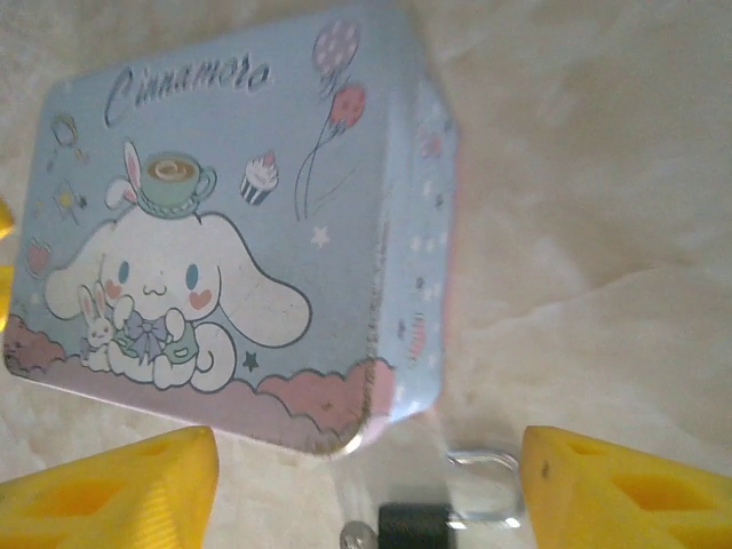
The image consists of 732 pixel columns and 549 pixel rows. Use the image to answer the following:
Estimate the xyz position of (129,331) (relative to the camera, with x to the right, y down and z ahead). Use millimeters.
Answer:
(-82, 18, 156)

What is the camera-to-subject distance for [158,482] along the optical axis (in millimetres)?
69

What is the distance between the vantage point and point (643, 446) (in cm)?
14.8

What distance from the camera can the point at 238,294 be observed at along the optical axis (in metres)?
0.136

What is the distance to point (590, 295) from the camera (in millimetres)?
161

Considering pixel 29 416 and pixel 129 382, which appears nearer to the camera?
pixel 129 382

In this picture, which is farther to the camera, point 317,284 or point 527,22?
point 527,22

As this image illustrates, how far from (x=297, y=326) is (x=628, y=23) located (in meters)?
0.165

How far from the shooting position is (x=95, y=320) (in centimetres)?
16.5

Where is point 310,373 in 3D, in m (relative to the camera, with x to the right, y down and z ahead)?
(-0.015, 0.025, 0.121)

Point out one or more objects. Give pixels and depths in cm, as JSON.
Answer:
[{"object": "counter", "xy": [595, 229], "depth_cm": 16.3}, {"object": "padlock", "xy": [426, 518], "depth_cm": 16.7}]

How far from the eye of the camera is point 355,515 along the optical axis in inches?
7.45

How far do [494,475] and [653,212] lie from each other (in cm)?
11.0

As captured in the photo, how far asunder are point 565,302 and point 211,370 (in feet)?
0.409

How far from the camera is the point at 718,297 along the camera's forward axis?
144mm

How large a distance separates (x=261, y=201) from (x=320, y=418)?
0.065 meters

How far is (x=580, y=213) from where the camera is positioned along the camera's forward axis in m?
0.165

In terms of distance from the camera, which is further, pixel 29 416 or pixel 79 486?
pixel 29 416
